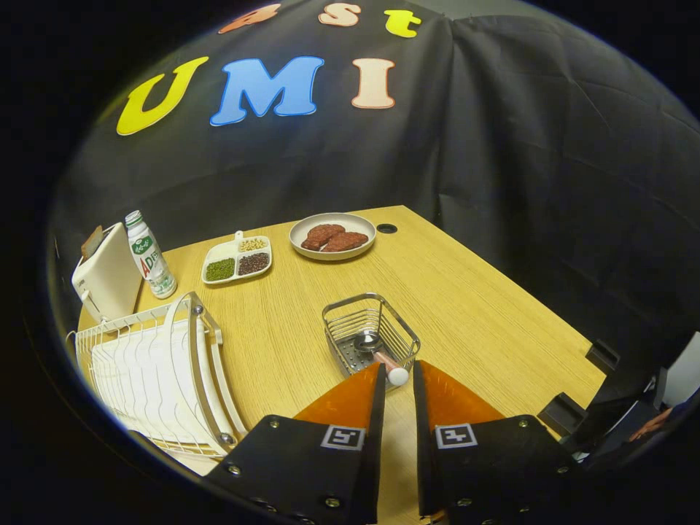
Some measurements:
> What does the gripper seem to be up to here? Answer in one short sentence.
It seems to be reaching for or placing a utensil at a wire basket.
> The round plate at x=332, y=235 closer than 40cm to the lens?
Nope
> Let me know how far beyond the spot at pixel x=568, y=344 the spot at pixel x=537, y=171 sits along the viewing direction. [cm] Just the number.
31.8
> What's the camera's distance to the spot at pixel x=533, y=319? [cm] Just the number.
29.1
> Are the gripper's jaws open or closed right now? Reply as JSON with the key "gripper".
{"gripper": "open"}
> Next: the spot at pixel x=328, y=297 or the spot at pixel x=418, y=174, which is closer to the camera?
spot at pixel x=328, y=297
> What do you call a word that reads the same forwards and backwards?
A palindrome
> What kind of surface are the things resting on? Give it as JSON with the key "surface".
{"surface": "light wooden table"}
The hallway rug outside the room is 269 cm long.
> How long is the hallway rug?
269 cm
